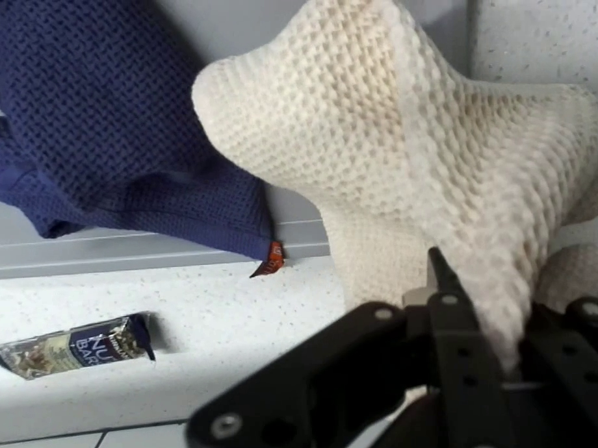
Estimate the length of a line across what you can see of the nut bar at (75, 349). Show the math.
Physical span ≈ 3.5 cm
Opposite edges: (72, 328), (79, 368)
Span in pixels = sqrt((79 - 72)^2 + (368 - 328)^2) = 41 px
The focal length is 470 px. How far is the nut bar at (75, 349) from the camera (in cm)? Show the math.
Distance = focal length * physical span / span in pixels = 470 * 3.5 / 41 = 40.1 cm
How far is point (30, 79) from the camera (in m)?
0.227
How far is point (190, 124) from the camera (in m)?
0.259
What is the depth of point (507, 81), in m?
0.275
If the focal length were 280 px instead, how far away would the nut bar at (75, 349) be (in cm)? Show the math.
Distance = focal length * physical span / span in pixels = 280 * 3.5 / 41 = 23.9 cm
